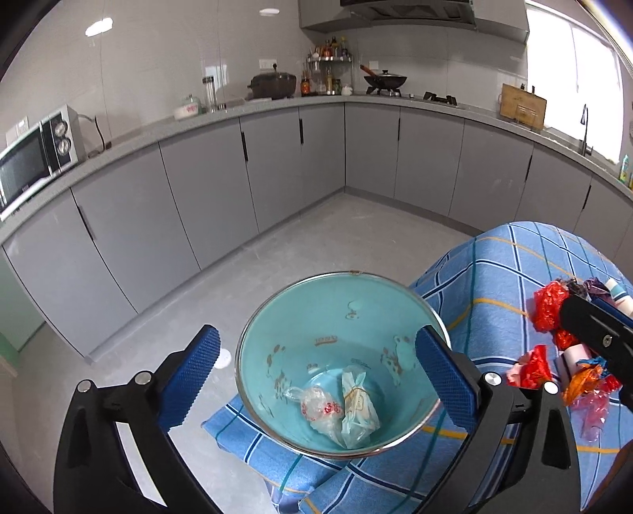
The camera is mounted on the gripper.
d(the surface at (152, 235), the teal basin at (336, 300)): 88.4 cm.
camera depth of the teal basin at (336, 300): 33.2 cm.
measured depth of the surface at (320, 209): 171.2 cm.
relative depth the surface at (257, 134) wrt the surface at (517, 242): 73.3 cm.
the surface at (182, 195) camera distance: 88.9 cm.
